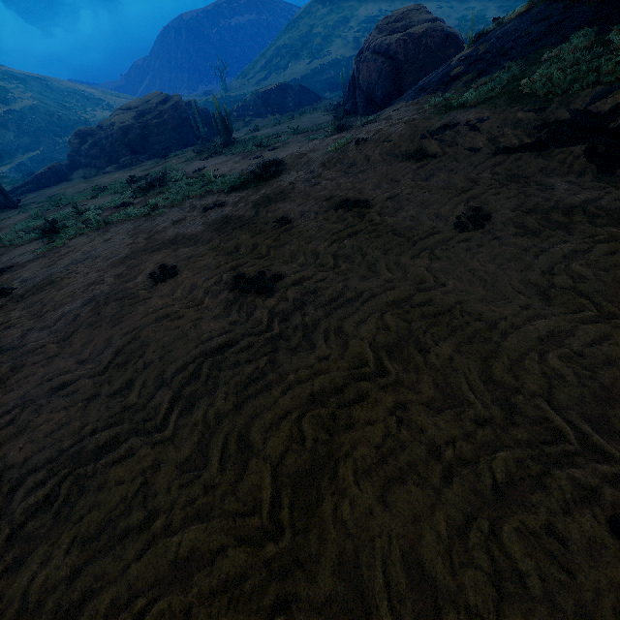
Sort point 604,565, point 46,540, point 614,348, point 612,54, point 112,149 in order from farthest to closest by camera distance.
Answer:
point 112,149
point 612,54
point 614,348
point 46,540
point 604,565

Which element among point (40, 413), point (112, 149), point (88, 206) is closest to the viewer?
point (40, 413)

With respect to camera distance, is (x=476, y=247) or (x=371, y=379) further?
(x=476, y=247)

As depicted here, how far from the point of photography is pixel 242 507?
2051mm

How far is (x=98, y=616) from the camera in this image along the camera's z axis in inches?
68.8

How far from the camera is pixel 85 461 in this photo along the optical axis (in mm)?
2645

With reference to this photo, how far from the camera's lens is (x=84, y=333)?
4.45 meters

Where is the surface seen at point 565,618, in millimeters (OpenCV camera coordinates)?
(1138, 1375, 1382)

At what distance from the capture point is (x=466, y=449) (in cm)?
202

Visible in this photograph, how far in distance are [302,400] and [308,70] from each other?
73201 mm

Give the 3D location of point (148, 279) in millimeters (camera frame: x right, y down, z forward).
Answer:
(-2896, -548, 5566)

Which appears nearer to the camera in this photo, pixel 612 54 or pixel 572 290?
pixel 572 290

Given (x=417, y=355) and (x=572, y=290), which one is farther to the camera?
(x=572, y=290)

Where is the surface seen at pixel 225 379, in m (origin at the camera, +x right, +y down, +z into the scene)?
(-0.83, 0.68, 3.05)

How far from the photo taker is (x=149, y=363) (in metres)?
3.52

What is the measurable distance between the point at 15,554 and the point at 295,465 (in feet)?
6.65

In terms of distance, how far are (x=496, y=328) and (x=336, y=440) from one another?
176cm

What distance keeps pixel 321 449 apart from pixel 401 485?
587 millimetres

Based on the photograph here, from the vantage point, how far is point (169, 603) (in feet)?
5.68

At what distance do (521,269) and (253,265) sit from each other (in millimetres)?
3602

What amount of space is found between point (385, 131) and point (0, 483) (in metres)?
9.53

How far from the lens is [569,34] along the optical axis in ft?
25.3

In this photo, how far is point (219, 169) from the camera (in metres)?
14.2
